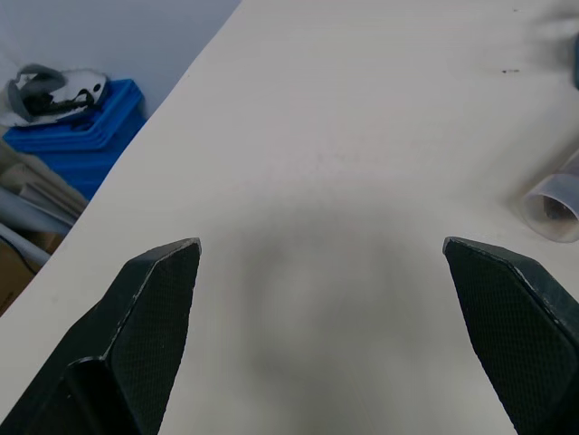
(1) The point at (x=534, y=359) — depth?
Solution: 2.6 in
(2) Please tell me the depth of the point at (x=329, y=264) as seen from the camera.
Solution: 6.9 in
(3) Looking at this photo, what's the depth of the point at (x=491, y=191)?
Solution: 7.0 in
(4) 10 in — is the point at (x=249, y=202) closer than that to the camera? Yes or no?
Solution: Yes
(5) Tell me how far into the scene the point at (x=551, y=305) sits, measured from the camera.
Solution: 2.5 in
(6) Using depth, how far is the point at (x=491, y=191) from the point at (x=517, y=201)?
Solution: 0.5 in
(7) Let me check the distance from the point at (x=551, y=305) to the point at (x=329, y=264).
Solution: 4.5 in
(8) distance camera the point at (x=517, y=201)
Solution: 6.8 in
